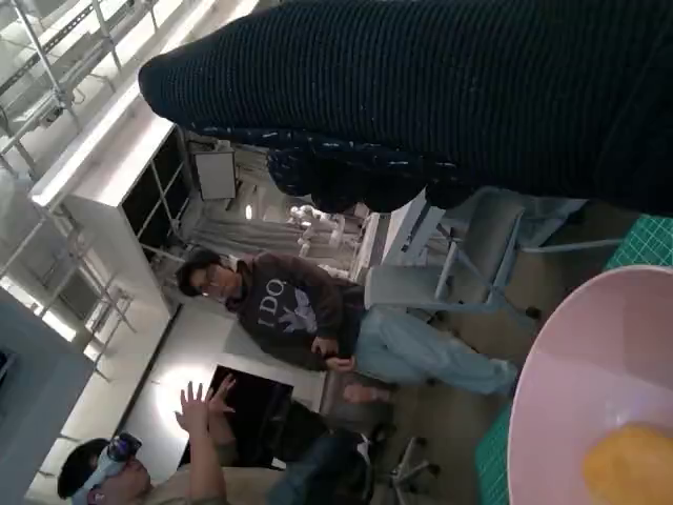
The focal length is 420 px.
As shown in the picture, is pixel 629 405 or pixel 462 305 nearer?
pixel 629 405

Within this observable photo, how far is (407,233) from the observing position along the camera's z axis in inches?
66.49

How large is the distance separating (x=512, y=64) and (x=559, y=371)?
27.4cm

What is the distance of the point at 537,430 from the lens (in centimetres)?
31.2

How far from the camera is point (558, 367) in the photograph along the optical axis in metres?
0.303

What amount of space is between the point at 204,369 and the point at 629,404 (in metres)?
4.298

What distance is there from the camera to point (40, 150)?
2608 millimetres

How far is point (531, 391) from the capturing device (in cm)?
31.4

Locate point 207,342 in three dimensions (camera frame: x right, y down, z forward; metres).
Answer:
(-1.305, 0.936, 4.321)

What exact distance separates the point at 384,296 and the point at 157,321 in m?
3.455

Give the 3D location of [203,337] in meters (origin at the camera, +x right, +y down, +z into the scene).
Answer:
(-1.355, 0.886, 4.342)

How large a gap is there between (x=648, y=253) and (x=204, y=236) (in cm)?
467.7

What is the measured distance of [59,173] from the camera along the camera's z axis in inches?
98.31

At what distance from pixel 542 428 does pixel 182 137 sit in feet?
15.266

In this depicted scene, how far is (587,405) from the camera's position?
0.999ft

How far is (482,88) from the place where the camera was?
99 mm

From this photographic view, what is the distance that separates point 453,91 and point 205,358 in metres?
4.485

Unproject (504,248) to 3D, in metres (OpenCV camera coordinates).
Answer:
(0.547, -0.007, 1.367)

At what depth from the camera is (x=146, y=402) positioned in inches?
156.50

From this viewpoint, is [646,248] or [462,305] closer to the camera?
[646,248]
